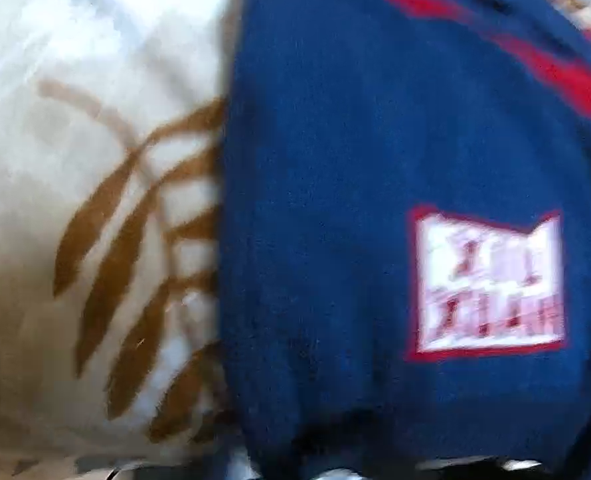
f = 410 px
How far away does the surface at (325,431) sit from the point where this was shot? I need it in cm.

That's 11.1 cm.

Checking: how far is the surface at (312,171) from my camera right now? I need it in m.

About 0.113 m from the camera.

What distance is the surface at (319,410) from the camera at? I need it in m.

Around 0.109 m.

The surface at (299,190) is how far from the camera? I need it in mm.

111 mm or so.

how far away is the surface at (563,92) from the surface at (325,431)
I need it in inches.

Just about 9.4 in.

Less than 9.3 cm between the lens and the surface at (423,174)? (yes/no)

no

